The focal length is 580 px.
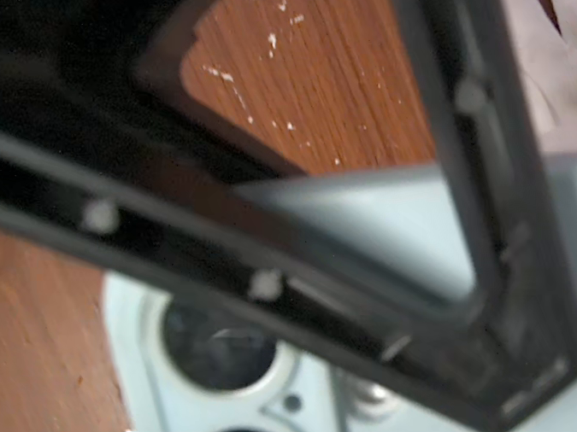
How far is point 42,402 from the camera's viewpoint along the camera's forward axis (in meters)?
0.312

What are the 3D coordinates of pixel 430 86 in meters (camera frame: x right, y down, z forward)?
(0.013, -0.011, 0.053)

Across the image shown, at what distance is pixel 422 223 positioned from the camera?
0.062m

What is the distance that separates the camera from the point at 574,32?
304 millimetres

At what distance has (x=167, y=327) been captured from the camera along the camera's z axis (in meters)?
0.072

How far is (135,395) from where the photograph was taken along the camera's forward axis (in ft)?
0.244

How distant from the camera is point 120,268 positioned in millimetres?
61

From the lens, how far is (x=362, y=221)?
0.212 feet

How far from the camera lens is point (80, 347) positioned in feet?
1.031

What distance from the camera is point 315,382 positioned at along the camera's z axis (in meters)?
0.068
